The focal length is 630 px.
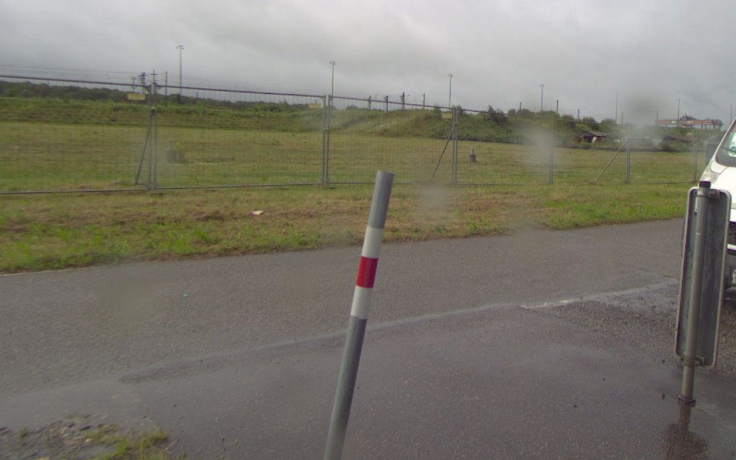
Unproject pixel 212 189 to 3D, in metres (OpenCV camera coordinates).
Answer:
(-2.93, -0.76, 12.54)

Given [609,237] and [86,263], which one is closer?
[86,263]

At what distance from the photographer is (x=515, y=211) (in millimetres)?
10930

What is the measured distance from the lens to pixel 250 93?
12.8 meters

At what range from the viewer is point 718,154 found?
600 centimetres

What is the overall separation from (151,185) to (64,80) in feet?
7.24

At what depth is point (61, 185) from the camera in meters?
12.4

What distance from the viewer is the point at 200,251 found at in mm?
6979

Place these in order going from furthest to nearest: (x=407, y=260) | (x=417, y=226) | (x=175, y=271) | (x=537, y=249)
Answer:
(x=417, y=226) > (x=537, y=249) > (x=407, y=260) > (x=175, y=271)

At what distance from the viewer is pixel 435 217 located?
9.83 m

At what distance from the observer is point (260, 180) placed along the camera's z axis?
47.3 ft

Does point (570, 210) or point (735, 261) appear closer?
point (735, 261)

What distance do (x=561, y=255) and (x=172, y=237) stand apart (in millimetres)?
4602

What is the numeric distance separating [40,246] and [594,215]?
7.94 metres

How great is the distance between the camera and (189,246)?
7.05m

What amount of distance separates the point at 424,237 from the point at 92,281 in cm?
398

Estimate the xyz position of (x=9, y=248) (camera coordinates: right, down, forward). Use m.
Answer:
(-3.44, 0.14, 6.68)

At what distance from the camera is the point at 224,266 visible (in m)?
6.40

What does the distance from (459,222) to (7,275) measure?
5608mm

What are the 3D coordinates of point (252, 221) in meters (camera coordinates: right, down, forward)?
(-1.51, -0.12, 8.67)

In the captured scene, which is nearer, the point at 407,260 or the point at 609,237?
the point at 407,260

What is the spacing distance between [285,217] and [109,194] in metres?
4.05

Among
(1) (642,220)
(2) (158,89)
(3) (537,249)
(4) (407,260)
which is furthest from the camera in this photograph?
(2) (158,89)
